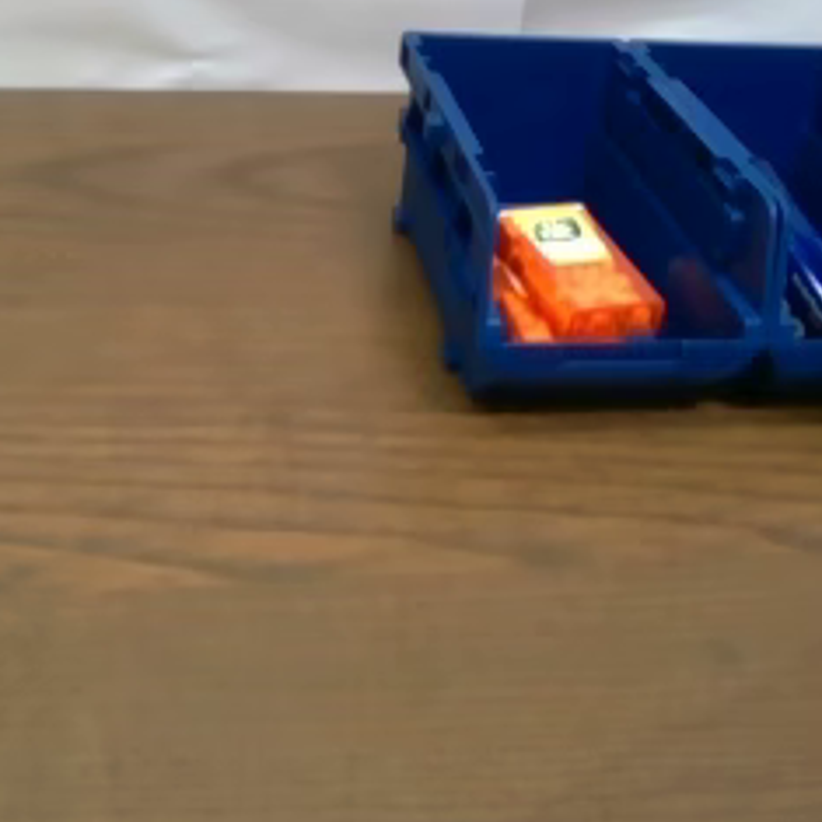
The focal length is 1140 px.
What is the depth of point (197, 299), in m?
0.45
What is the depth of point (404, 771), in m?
0.28
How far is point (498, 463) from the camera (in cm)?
37.7
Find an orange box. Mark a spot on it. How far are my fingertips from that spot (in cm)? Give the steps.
Where the fingertips would meet: pixel (283, 681), depth ≈ 9.6 cm
Orange box: pixel (596, 299), depth ≈ 38.5 cm
Ahead = object depth - fingertip depth = 38.5 - 9.6 = 28.9 cm
Right of the fingertips ≈ 10.7 cm
Down from the fingertips ≈ -2.3 cm
Distance = √(ahead² + right² + down²) = √(28.9² + 10.7² + (-2.3)²) = 30.9 cm
